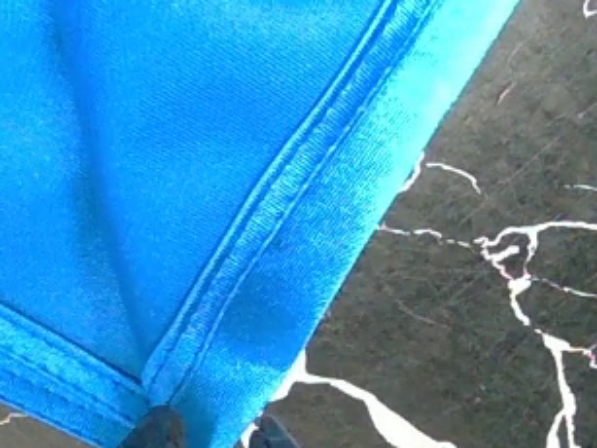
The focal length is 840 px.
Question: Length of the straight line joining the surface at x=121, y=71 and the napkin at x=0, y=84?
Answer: 2.1 centimetres

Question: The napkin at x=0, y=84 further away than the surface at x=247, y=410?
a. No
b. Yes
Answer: a

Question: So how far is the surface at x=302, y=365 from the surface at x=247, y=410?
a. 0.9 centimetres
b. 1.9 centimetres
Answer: b

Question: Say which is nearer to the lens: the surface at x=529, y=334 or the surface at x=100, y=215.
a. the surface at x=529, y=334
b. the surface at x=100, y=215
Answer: b

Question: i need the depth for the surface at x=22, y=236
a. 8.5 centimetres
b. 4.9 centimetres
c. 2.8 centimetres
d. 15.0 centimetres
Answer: d

